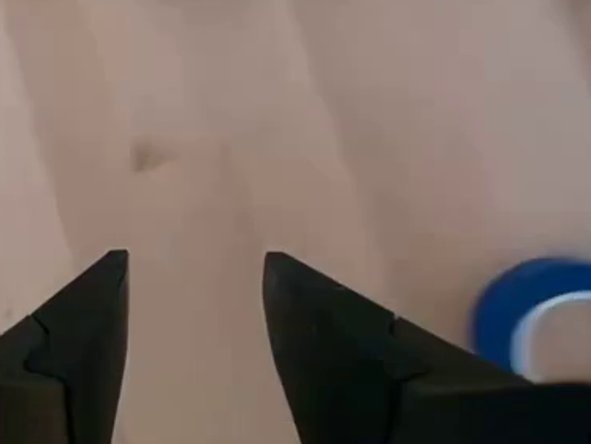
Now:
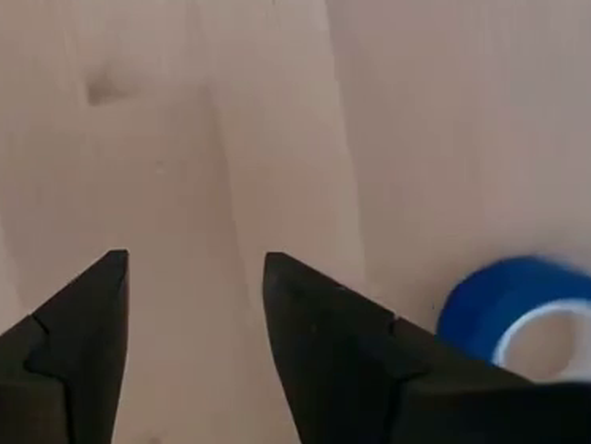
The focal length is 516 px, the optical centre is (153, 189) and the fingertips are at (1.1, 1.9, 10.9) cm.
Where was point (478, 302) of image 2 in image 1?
[500, 302]
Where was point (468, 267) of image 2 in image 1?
[490, 272]
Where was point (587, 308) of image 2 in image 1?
out of view
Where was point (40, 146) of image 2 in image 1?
[101, 209]
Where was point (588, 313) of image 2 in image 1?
out of view
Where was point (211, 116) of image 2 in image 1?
[231, 169]
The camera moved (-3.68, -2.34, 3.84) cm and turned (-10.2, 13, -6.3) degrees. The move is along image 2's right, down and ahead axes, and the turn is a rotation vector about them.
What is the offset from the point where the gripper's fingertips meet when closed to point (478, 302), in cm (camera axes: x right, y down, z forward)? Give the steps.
In image 1: (500, 302)
Lens distortion: small
Without the rotation = (500, 302) rotated by (10.2, -13, 6.3) degrees = (337, 228)
Parallax in x = 337 - 478 = -141 px
Pixels from centre = 337 - 153 = 184 px
Depth = (focal length * move right - pixels from centre * move ahead) / parallax = (516 * (-3.68) - 184 * 3.84) / (-141) = (-1898.88 - 706.56) / (-141) = -2605.44 / (-141) = 18.5 cm
Right of the camera ~ 11.8 cm
Down from the camera ~ 4.1 cm
Offset = (right, down, depth) - fingertips = (11.8, 4.1, 18.5) - (1.1, 1.9, 10.9) = (10.7, 2.2, 7.6) cm
Between the fingers? no
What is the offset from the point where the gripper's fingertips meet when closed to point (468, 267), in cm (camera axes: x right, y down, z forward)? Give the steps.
In image 1: (490, 272)
Lens distortion: small
Without the rotation = (490, 272) rotated by (10.2, -13, 6.3) degrees = (334, 201)
Parallax in x = 334 - 468 = -134 px
Pixels from centre = 334 - 153 = 181 px
Depth = (focal length * move right - pixels from centre * move ahead) / parallax = (516 * (-3.68) - 181 * 3.84) / (-134) = (-1898.88 - 695.04) / (-134) = -2593.92 / (-134) = 19.4 cm
Right of the camera ~ 12.0 cm
Down from the camera ~ 2.9 cm
Offset = (right, down, depth) - fingertips = (12.0, 2.9, 19.4) - (1.1, 1.9, 10.9) = (10.9, 1.0, 8.5) cm
Between the fingers? no
